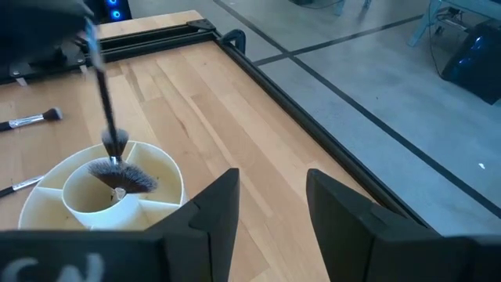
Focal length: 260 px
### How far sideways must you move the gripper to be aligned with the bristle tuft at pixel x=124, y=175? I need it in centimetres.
12.3 centimeters left

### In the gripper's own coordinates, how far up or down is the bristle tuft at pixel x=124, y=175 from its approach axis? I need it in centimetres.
5.3 centimeters down

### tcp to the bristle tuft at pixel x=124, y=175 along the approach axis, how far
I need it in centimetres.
10.5 centimeters

